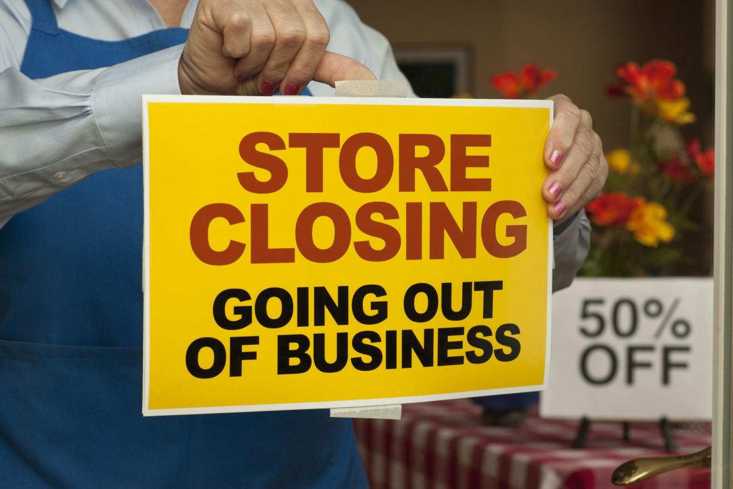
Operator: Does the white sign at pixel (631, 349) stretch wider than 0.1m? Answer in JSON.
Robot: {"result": true}
